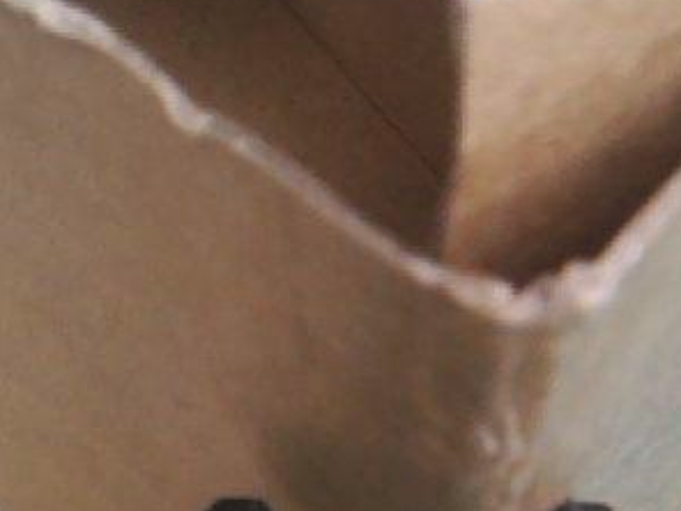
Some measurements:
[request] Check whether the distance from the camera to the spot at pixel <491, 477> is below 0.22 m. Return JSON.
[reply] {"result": true}
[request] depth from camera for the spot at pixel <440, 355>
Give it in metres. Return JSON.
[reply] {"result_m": 0.086}
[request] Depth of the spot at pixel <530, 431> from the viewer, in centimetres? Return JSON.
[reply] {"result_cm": 9.3}
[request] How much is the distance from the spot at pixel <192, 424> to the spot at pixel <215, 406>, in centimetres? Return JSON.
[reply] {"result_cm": 1.0}
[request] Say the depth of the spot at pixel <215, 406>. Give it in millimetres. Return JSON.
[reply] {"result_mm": 123}
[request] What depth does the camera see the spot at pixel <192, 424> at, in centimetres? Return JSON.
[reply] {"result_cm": 13.2}
